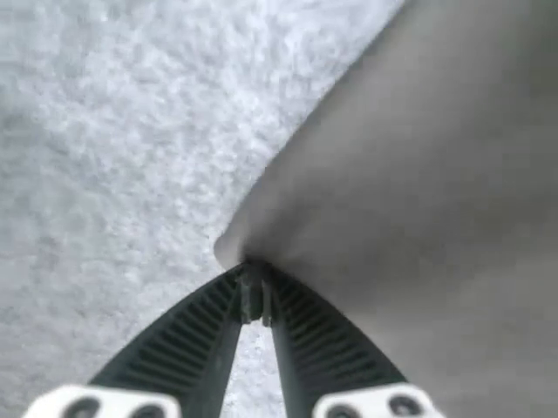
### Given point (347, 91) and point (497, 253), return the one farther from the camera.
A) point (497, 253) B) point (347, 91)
A) point (497, 253)

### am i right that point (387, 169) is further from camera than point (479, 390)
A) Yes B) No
B) No

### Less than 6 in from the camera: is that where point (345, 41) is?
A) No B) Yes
B) Yes

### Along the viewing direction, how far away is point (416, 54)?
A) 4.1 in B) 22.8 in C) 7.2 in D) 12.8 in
A) 4.1 in

